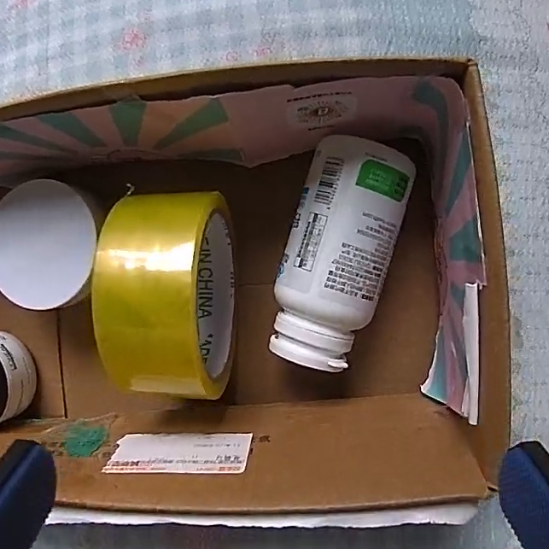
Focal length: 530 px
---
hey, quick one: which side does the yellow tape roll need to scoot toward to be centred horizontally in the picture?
right
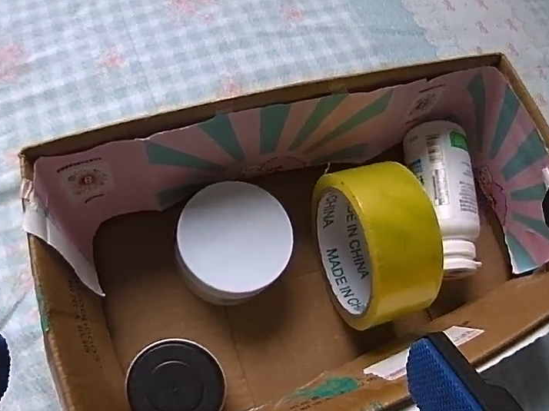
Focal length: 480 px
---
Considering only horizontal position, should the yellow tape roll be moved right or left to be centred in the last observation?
left
